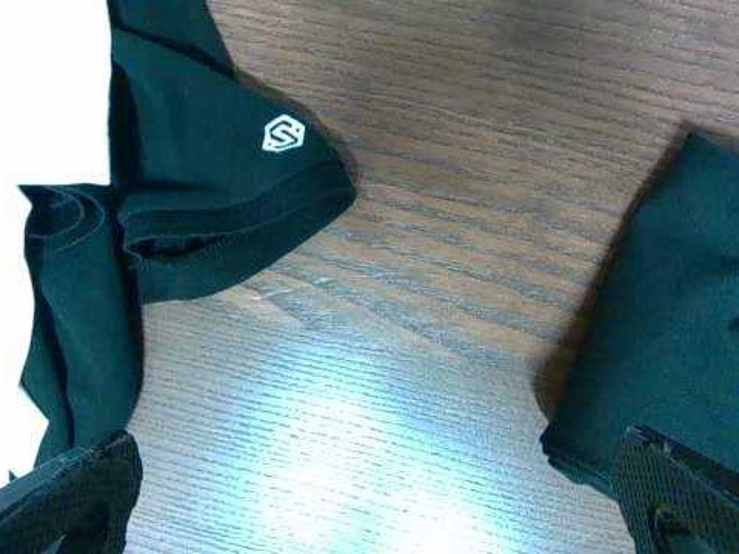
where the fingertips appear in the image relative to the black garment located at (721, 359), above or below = Below
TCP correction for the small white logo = Left: 0.040 metres and up: 0.034 metres
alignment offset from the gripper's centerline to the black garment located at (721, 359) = Right: 0.141 metres and down: 0.048 metres
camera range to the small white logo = 0.214 metres
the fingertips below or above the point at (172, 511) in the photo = Above
